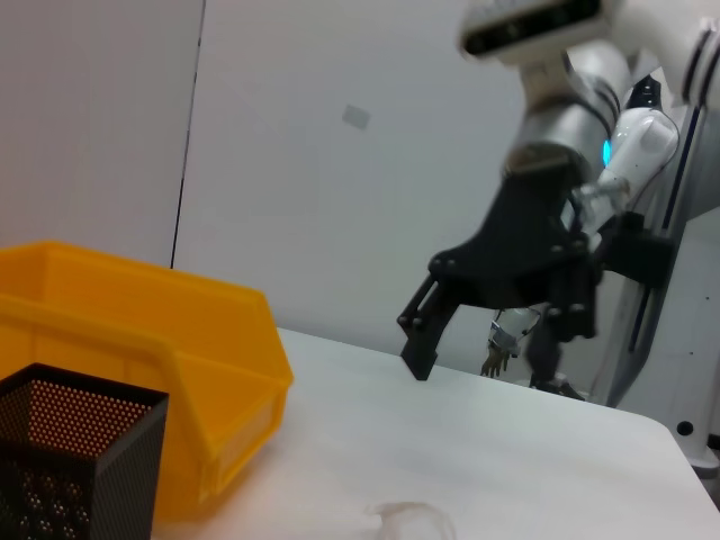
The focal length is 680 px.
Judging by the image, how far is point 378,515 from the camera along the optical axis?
1.524 ft

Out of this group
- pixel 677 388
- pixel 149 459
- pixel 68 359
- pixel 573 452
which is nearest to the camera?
pixel 149 459

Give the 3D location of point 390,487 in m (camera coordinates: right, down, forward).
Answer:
(0.028, 0.157, 0.503)

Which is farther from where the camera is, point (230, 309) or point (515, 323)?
point (515, 323)

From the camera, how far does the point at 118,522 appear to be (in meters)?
0.304

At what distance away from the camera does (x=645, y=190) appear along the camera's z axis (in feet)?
6.430

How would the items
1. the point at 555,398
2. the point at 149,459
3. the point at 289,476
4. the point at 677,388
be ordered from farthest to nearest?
the point at 677,388
the point at 555,398
the point at 289,476
the point at 149,459

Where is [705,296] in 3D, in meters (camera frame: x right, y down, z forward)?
(0.969, 0.065, 1.900)

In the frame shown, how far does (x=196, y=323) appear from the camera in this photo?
20.28 inches

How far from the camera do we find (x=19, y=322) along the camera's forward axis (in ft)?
1.308

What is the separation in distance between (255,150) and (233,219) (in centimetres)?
8.9

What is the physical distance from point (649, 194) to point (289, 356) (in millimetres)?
1538

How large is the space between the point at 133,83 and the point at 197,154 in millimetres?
149

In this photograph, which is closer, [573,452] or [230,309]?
[230,309]

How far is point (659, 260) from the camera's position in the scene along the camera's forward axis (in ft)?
6.222

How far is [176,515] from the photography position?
0.414 metres

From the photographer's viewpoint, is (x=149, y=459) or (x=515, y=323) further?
(x=515, y=323)

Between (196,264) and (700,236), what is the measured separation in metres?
1.529

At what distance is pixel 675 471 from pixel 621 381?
1.478m

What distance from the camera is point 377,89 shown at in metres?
0.777

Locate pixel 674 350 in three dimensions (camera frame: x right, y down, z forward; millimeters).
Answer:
(902, 218, 1941)

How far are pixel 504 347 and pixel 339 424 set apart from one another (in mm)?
1524

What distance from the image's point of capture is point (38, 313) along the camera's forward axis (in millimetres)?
393
